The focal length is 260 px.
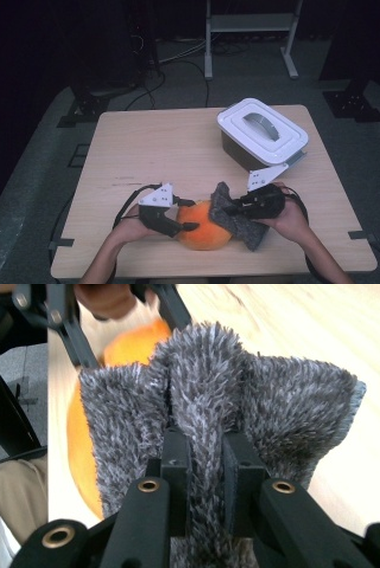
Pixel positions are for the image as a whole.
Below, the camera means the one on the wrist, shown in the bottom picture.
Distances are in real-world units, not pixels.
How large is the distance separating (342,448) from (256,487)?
0.567 ft

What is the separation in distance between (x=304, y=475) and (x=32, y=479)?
0.32 meters

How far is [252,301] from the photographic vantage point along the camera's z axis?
343 mm

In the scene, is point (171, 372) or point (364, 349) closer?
point (171, 372)

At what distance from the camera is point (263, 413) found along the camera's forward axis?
3.35 inches

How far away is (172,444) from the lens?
7.7 cm

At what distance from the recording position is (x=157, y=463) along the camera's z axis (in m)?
0.08

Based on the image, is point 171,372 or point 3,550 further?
point 3,550

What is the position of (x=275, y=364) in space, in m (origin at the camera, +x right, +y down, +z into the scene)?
(0.027, -0.020, 0.084)

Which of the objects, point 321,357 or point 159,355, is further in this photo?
point 321,357

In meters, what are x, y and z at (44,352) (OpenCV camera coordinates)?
(-0.869, -0.444, 1.489)

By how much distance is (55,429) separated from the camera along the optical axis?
25.4 centimetres

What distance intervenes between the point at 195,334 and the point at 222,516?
2.25 inches

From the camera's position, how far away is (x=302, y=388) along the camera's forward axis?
8.2 cm

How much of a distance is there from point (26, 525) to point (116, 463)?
10.63 inches

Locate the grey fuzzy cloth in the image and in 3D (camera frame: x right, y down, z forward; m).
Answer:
(221, 403), at (0.010, -0.007, 0.080)

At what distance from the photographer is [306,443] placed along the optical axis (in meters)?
0.09

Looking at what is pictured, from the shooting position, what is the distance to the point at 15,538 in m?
0.27
